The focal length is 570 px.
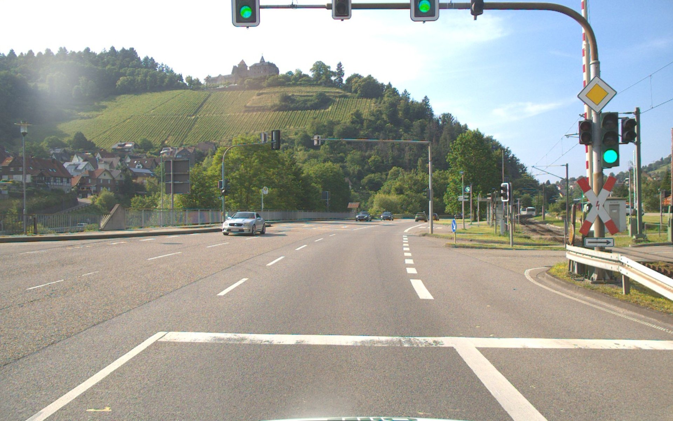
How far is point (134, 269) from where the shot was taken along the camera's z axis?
13788 millimetres

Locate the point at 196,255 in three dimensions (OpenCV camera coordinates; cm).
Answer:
(-463, 147, 1801)

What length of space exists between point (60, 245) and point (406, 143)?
76.4ft

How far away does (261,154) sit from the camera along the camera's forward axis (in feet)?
218

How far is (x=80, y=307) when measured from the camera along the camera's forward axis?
8553 mm

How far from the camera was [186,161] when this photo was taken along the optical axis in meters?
40.8

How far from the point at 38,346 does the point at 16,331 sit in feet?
3.12

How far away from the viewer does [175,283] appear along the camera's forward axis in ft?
37.2

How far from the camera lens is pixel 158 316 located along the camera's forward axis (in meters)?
7.96

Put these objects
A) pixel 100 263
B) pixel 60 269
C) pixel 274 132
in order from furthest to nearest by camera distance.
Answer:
pixel 274 132 → pixel 100 263 → pixel 60 269

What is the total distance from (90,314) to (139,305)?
91 cm

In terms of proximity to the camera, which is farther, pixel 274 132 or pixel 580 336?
pixel 274 132

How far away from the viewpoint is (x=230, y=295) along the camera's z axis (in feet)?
32.8

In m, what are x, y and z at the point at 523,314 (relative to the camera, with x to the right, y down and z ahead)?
(2.82, 1.59, 8.80)

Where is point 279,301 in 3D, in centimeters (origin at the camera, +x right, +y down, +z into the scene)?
(-105, 152, 952)

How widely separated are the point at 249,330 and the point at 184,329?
801 millimetres

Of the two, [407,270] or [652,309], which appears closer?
[652,309]

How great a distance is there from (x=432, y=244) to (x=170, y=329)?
22.3m

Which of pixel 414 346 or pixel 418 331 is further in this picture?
pixel 418 331

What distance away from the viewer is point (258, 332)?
710 cm

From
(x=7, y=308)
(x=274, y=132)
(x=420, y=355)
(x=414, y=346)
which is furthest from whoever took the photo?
(x=274, y=132)

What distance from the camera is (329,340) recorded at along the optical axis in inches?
265

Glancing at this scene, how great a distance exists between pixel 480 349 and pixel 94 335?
4.52 meters
